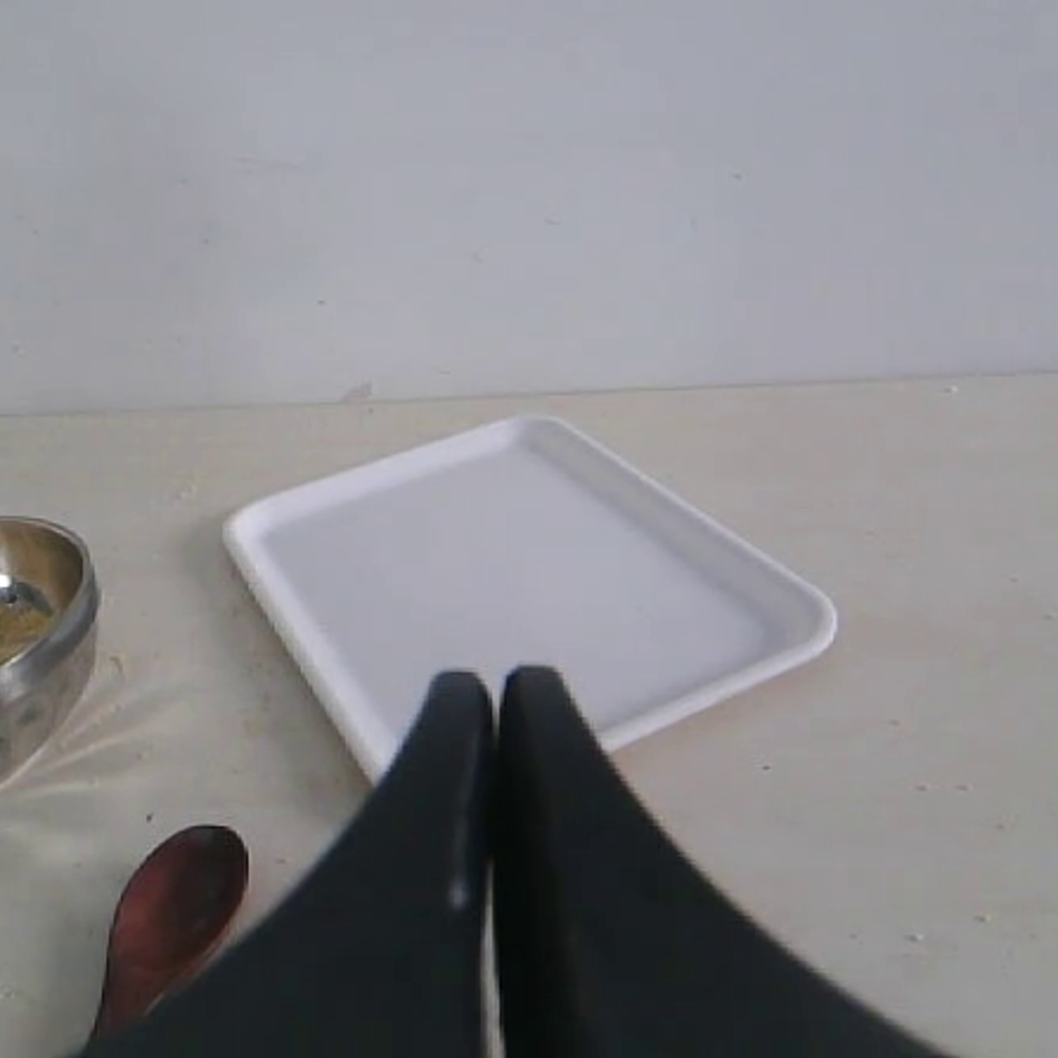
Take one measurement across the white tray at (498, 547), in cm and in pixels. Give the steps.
True size ≈ 19.8 cm
Edges: (301, 669), (723, 528)
Apparent size = √((723 - 301)² + (669 - 528)²) = 445 px
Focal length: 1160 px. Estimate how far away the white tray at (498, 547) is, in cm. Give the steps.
Depth = focal length × true size / apparent size = 1160 × 19.8 / 445 = 51.6 cm
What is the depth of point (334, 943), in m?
0.070
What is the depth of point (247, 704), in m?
0.468
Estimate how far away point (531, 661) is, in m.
0.472
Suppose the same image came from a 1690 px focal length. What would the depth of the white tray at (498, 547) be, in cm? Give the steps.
Depth = focal length × true size / apparent size = 1690 × 19.8 / 445 = 75.2 cm
